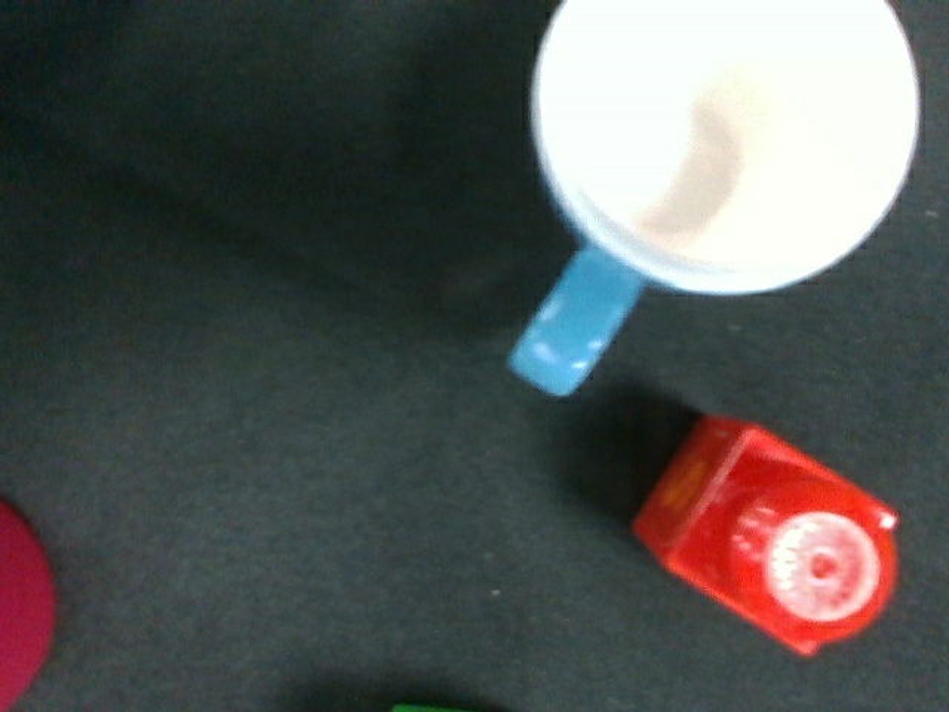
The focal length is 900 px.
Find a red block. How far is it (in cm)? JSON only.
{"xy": [771, 534], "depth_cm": 15.0}
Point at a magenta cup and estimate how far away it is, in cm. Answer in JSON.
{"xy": [18, 608], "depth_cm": 18.9}
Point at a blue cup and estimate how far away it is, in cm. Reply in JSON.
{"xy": [727, 134], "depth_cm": 19.5}
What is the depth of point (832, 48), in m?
0.157
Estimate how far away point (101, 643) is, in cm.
20.7
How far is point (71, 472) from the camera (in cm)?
20.7
